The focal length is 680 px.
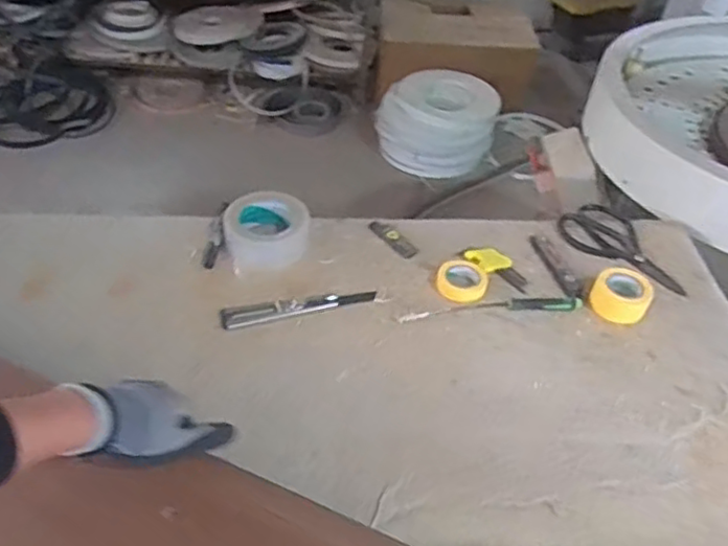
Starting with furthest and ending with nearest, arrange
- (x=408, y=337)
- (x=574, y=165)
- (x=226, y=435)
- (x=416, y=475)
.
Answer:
(x=574, y=165) > (x=408, y=337) > (x=416, y=475) > (x=226, y=435)

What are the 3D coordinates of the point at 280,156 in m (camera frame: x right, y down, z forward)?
(-0.311, -0.431, 2.511)

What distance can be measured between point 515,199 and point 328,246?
1597 millimetres

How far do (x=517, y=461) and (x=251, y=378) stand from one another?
0.990 feet

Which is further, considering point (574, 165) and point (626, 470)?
point (574, 165)

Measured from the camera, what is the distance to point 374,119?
8.193 feet

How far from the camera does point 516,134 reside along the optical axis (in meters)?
2.614

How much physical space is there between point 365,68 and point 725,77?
1482mm

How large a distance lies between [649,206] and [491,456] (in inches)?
20.14

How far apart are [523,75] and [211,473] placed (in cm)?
235.5

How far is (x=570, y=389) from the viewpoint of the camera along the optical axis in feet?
2.571

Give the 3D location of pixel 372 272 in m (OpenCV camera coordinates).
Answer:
(0.010, 0.000, 0.895)

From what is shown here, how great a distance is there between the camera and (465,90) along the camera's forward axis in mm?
2346

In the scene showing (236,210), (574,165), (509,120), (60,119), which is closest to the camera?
(236,210)

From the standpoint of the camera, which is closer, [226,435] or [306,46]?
[226,435]

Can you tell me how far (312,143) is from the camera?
2.534m

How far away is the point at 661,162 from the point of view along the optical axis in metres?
1.005

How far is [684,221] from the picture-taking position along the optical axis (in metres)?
1.015

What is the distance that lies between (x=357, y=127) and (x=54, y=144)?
1103mm

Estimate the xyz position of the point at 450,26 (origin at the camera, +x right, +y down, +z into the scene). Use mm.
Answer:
(317, -920, 2606)

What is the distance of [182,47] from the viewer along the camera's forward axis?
256.6cm

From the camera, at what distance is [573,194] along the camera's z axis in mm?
1147

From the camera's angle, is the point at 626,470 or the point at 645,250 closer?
the point at 626,470
